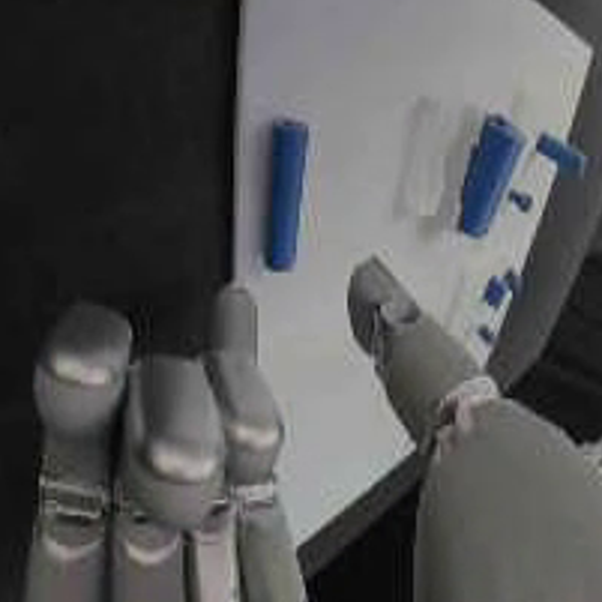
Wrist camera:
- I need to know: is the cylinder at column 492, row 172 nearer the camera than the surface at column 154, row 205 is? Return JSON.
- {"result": false}
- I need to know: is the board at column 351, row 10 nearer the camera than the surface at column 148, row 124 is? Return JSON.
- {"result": false}
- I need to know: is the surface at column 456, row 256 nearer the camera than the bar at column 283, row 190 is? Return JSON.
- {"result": false}
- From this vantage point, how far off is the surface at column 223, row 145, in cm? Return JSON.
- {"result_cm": 15.3}
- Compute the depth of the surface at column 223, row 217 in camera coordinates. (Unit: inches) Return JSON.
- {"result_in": 6.6}
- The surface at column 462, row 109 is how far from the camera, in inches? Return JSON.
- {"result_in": 9.1}
